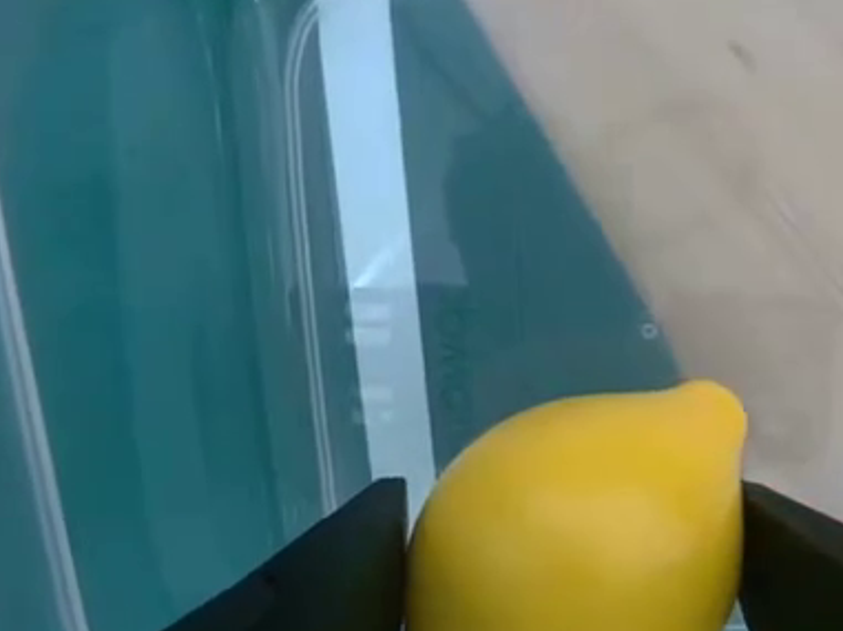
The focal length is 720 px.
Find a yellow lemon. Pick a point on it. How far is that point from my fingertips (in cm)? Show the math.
Where the fingertips would meet: pixel (560, 514), depth ≈ 10.9 cm
Yellow lemon: pixel (576, 539), depth ≈ 8.6 cm
Forward = object depth − fingertip depth = 8.6 − 10.9 = -2.3 cm
Right of the fingertips ≈ 0.0 cm
Down from the fingertips ≈ -0.1 cm
Distance = √(forward² + right² + down²) = √((-2.3)² + 0.0² + (-0.1)²) = 2.3 cm
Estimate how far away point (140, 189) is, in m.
0.13
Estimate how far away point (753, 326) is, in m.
0.13
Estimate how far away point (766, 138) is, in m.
0.12
